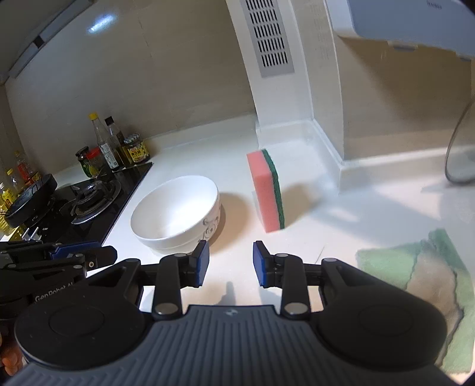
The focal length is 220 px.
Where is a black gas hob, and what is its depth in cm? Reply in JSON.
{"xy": [56, 228], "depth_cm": 53.1}
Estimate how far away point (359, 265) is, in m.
0.255
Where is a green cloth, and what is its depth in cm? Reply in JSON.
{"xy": [393, 266], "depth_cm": 23.0}
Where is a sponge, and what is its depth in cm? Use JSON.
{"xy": [261, 165], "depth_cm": 30.3}
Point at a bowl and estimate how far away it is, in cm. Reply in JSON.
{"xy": [180, 213], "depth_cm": 41.6}
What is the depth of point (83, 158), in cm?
71.5
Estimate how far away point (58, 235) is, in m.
0.498
